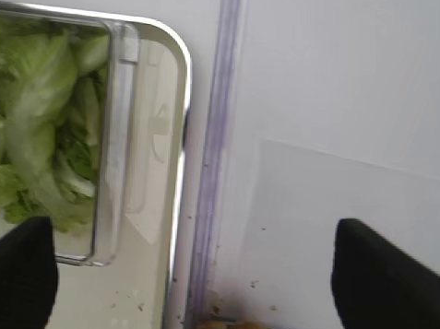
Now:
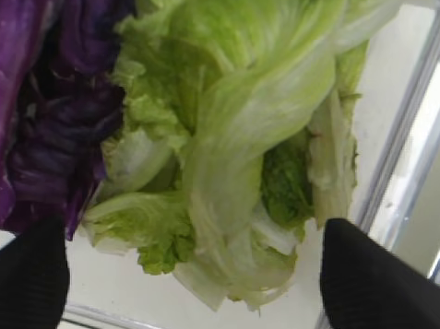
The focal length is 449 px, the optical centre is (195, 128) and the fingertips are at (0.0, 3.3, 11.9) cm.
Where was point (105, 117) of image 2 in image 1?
out of view
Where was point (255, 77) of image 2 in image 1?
[28, 80]
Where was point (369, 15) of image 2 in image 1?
[98, 46]
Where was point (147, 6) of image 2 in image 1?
out of view
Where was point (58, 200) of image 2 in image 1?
out of view
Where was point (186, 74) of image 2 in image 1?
out of view
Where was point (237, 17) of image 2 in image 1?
[20, 51]
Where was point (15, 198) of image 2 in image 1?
out of view
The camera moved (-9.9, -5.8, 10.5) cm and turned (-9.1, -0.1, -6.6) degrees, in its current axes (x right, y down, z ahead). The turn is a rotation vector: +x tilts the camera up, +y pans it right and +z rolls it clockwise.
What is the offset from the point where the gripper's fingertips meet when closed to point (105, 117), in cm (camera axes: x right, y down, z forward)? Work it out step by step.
In image 1: out of view, so can't triangulate
Depth by eye ≈ 16.0 cm
Right of the camera = (x − centre x) × depth ÷ focal length = (105 − 195) × 16.0 ÷ 449 = -3.2 cm
Down from the camera = (y − centre y) × depth ÷ focal length = (117 − 128) × 16.0 ÷ 449 = -0.4 cm
Offset = (right, down, depth) − fingertips = (-3.2, -0.4, 16.0) − (0.0, 3.3, 11.9) = (-3.2, -3.7, 4.1) cm
Between the fingers? no
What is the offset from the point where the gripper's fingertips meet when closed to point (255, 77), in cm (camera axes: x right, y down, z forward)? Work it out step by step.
In image 1: (28, 80)
Lens distortion: small
With the camera's turn undone = (28, 80) rotated by (9.1, 0.1, 6.6) degrees = (34, -14)
Shift in x = 34 − 255 = -221 px
Pixels from centre = 34 − 195 = -161 px
Depth = (focal length × move right − pixels from centre × move ahead) ÷ shift = (449 × (-9.9) − (-161) × 10.5) ÷ (-221) = (-4445.1 − (-1690.5)) ÷ (-221) = -2754.6 ÷ (-221) = 12.5 cm
Right of the camera = (x − centre x) × depth ÷ focal length = (255 − 195) × 12.5 ÷ 449 = 1.7 cm
Down from the camera = (y − centre y) × depth ÷ focal length = (77 − 128) × 12.5 ÷ 449 = -1.4 cm
Offset = (right, down, depth) − fingertips = (1.7, -1.4, 12.5) − (0.0, 3.3, 11.9) = (1.7, -4.7, 0.6) cm
Between the fingers? no
